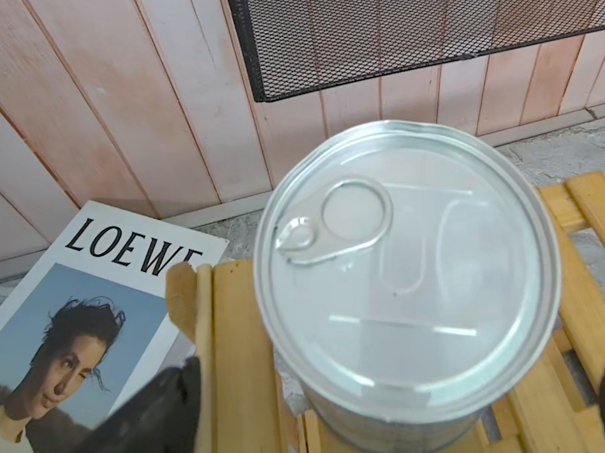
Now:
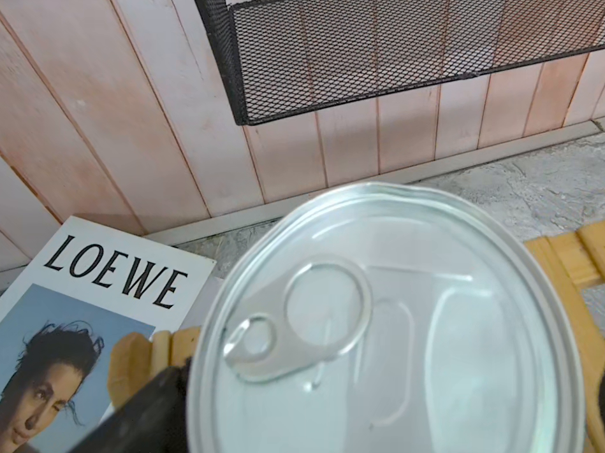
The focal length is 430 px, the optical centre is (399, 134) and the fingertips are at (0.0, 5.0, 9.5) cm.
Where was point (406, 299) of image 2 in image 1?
[419, 207]
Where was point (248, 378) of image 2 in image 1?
[297, 261]
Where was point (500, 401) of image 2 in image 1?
[496, 277]
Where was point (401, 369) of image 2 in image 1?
[417, 255]
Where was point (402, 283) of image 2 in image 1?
[415, 196]
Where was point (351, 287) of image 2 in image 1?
[375, 198]
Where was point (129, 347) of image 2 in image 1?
[180, 272]
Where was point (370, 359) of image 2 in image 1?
[392, 249]
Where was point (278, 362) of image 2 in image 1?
[320, 250]
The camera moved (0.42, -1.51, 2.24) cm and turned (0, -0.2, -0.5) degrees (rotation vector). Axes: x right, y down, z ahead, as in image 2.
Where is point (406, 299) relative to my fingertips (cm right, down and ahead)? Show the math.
Same point in image 1: (419, 207)
Lens distortion: small
Without the rotation = (419, 207) rotated by (0, 0.2, 0.5) degrees = (420, 207)
Shift in y = 207 − 299 = -92 px
Pixels from centre = 207 − 134 = 73 px
Depth = (focal length × move down − pixels from centre × move ahead) / shift = (430 × (-1.51) − 73 × 2.24) / (-92) = (-649.3 − 163.52) / (-92) = -812.82 / (-92) = 8.8 cm
Right of the camera ≈ 0.1 cm
Down from the camera ≈ 3.2 cm
From the fingertips = (right, down, depth) − fingertips = (0.1, 3.2, 8.8) − (0.0, 5.0, 9.5) = (0.1, -1.8, -0.7) cm
Is that point where the fingertips would close? no
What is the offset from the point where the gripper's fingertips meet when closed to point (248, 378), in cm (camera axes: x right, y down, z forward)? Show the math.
Same point in image 1: (297, 261)
Lens distortion: small
Without the rotation = (297, 261) rotated by (0, 0.2, 0.5) degrees = (297, 260)
Shift in y = 260 − 378 = -118 px
Pixels from centre = 260 − 134 = 126 px
Depth = (focal length × move down − pixels from centre × move ahead) / shift = (430 × (-1.51) − 126 × 2.24) / (-118) = (-649.3 − 282.24) / (-118) = -931.54 / (-118) = 7.9 cm
Right of the camera ≈ -2.8 cm
Down from the camera ≈ 4.2 cm
From the fingertips = (right, down, depth) − fingertips = (-2.8, 4.2, 7.9) − (0.0, 5.0, 9.5) = (-2.8, -0.8, -1.6) cm
Is that point where the fingertips would close? maybe
